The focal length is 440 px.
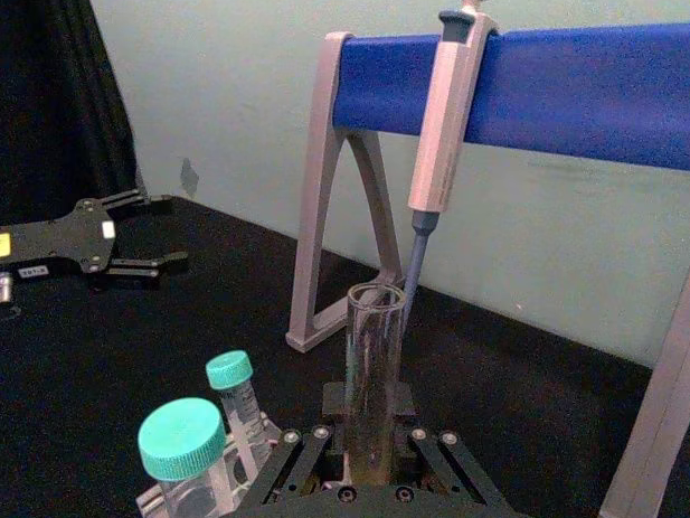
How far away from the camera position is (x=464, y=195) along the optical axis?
445mm

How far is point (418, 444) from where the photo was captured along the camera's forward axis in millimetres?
132

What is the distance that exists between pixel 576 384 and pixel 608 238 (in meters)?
0.125

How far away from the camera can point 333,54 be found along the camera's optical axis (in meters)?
0.347

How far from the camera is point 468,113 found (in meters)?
0.274

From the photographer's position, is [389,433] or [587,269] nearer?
[389,433]

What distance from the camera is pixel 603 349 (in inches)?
16.05

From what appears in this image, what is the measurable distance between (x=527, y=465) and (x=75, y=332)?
0.447 m

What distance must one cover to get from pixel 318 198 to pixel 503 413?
0.748ft

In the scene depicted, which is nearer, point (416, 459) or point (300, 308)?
point (416, 459)

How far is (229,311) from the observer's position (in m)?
0.490

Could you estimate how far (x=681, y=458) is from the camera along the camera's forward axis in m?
0.299

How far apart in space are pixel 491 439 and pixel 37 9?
0.985m

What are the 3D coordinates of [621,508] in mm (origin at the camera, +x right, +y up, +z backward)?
(159, -144, -253)

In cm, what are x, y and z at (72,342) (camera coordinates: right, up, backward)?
(-27.9, -8.6, -44.8)

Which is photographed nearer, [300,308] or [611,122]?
[611,122]

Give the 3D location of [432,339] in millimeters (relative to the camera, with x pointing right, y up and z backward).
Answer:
(84, -78, -427)

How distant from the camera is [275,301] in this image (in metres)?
0.506

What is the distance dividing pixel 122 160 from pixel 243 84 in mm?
439

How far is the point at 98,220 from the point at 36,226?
0.146 feet

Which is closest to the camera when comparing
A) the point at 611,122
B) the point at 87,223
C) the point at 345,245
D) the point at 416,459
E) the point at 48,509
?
the point at 416,459

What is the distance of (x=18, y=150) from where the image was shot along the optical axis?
0.816 m

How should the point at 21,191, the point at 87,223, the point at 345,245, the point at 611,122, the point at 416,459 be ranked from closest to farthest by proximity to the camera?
the point at 416,459
the point at 611,122
the point at 87,223
the point at 345,245
the point at 21,191
